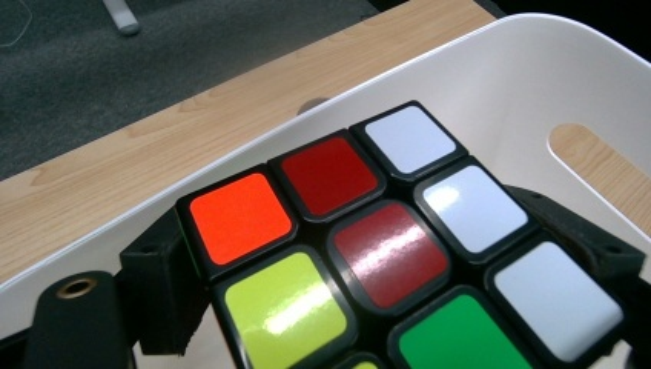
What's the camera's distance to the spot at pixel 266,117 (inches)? 11.6
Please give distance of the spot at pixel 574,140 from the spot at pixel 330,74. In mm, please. 236
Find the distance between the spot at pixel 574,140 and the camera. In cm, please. 30.6
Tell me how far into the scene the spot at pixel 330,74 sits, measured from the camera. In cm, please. 32.2
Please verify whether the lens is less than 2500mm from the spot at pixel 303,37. Yes.
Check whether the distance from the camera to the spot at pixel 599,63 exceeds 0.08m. Yes.
